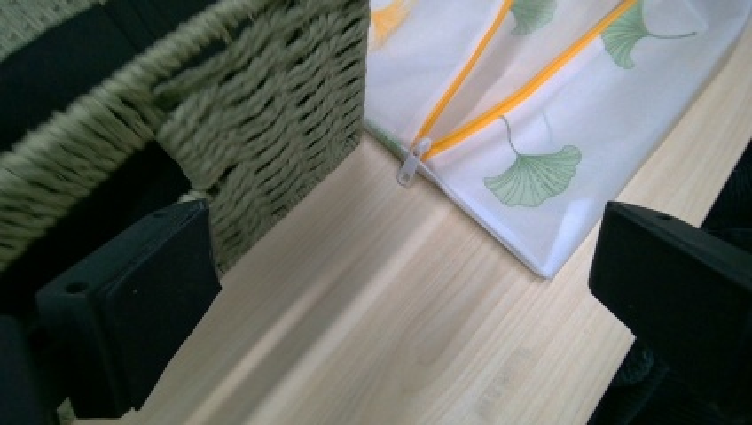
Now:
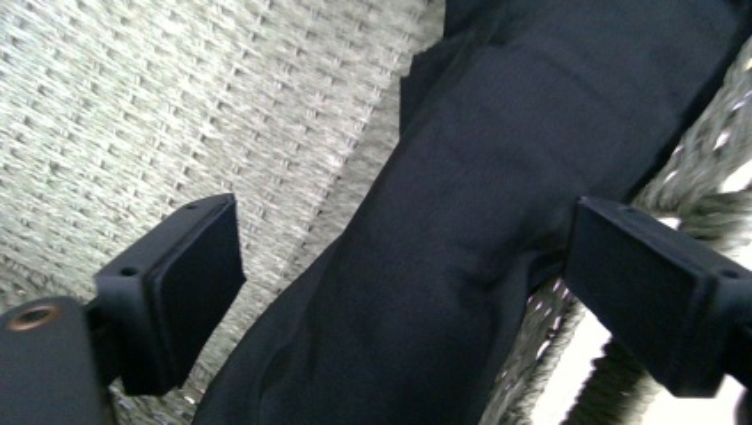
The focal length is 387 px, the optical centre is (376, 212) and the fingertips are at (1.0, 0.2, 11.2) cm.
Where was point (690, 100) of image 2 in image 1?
[238, 94]
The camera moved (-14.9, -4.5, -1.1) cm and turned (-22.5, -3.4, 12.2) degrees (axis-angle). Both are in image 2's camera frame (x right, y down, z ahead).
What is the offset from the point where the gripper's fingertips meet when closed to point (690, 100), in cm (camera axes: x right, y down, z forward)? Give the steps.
Match in image 1: (238, 94)
Lens distortion: small
Without the rotation = (238, 94) rotated by (22.5, 3.4, -12.2) degrees = (193, -59)
Shift in x = 193 - 690 = -497 px
Pixels from centre = 193 - 376 = -183 px
Depth = (focal length * move right - pixels from centre * move ahead) / shift = (387 * (-14.9) - (-183) * (-1.1)) / (-497) = (-5766.3 - 201.3) / (-497) = -5967.6 / (-497) = 12.0 cm
Right of the camera ~ 9.9 cm
Down from the camera ~ -3.6 cm
Offset = (right, down, depth) - fingertips = (9.9, -3.6, 12.0) - (1.0, 0.2, 11.2) = (8.9, -3.8, 0.8) cm
Between the fingers? no
